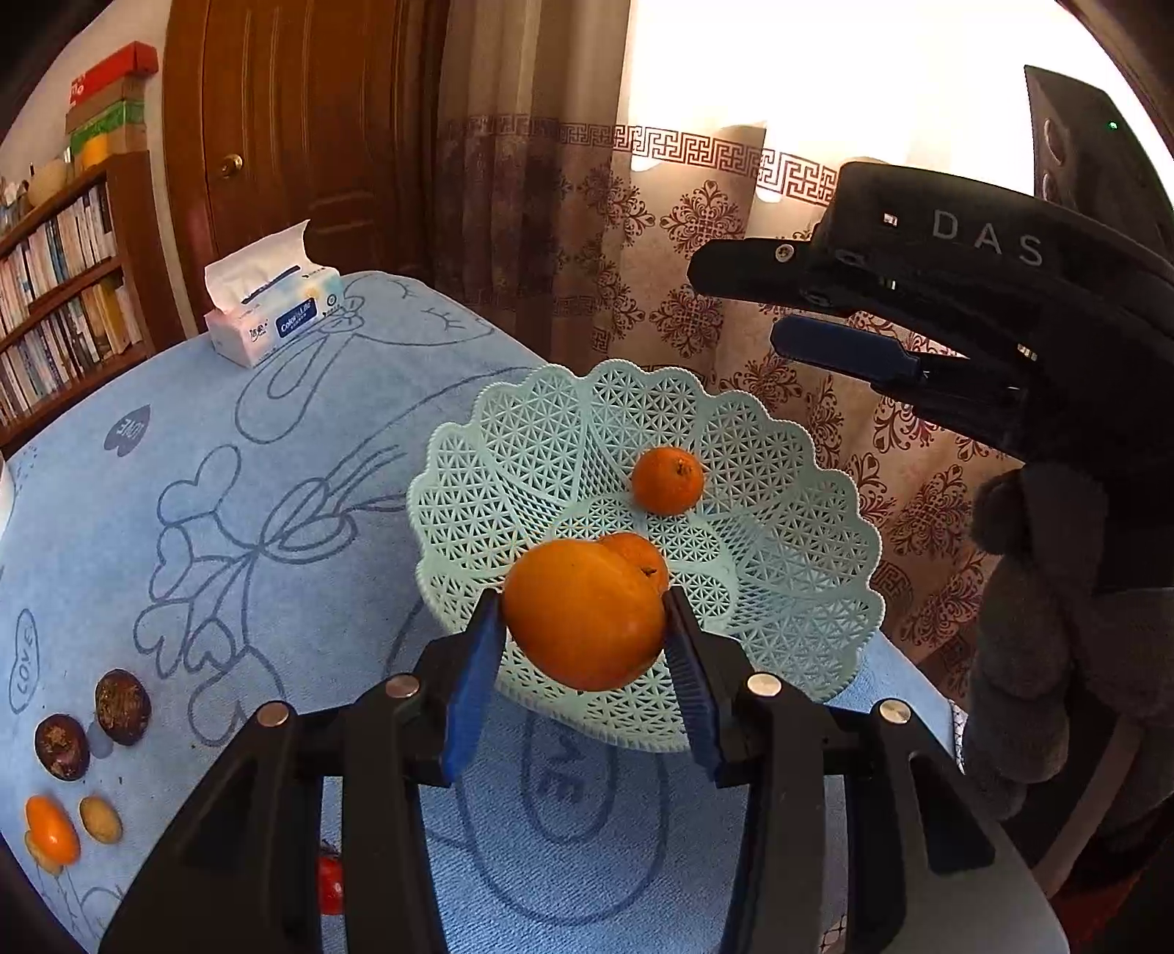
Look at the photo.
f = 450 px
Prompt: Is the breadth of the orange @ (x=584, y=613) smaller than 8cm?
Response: Yes.

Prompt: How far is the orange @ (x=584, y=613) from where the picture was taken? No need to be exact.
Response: 10cm, roughly.

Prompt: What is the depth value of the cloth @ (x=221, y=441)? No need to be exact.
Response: Close to 25cm.

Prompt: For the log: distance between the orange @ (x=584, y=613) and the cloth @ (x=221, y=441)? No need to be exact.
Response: Best guess: 31cm.

